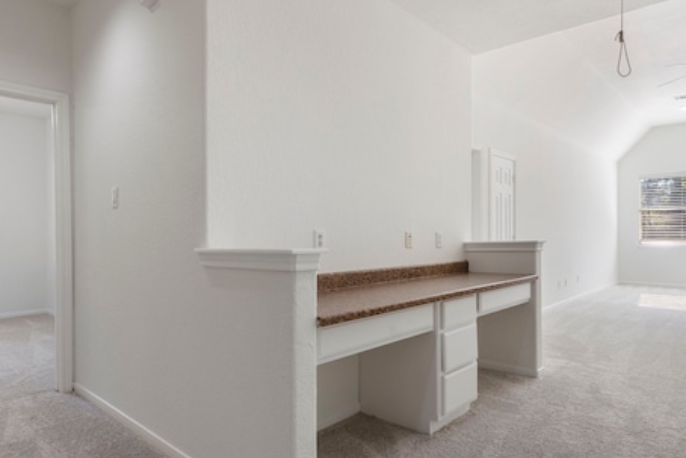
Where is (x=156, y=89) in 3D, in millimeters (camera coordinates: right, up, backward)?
(-921, 696, -2391)

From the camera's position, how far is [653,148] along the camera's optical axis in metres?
8.60

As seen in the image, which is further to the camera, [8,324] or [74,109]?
[8,324]

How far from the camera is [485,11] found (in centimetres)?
308

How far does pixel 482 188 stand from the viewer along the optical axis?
501 centimetres

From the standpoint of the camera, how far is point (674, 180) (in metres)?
8.39

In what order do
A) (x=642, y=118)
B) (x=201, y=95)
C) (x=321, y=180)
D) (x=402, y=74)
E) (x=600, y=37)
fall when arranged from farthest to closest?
1. (x=642, y=118)
2. (x=600, y=37)
3. (x=402, y=74)
4. (x=321, y=180)
5. (x=201, y=95)

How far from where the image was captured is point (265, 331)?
5.67ft

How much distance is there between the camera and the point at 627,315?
5.53 m

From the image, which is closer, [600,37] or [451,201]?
[451,201]

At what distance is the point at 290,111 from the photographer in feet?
7.92

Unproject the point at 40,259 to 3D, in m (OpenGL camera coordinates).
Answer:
(-4.13, -0.41, -6.76)

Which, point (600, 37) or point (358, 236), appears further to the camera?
point (600, 37)

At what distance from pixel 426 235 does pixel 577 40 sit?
2.78 m

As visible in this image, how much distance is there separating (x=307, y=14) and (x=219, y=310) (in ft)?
5.34

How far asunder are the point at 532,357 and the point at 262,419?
230 cm

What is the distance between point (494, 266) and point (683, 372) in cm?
163

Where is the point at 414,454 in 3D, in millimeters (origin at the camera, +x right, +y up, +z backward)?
(353, -1087, -2193)

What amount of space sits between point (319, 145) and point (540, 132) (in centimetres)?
475

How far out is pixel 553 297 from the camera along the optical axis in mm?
6325

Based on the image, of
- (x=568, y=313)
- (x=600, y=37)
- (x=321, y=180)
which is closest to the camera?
(x=321, y=180)

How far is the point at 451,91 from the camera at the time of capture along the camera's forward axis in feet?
11.8

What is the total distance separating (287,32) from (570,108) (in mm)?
5014
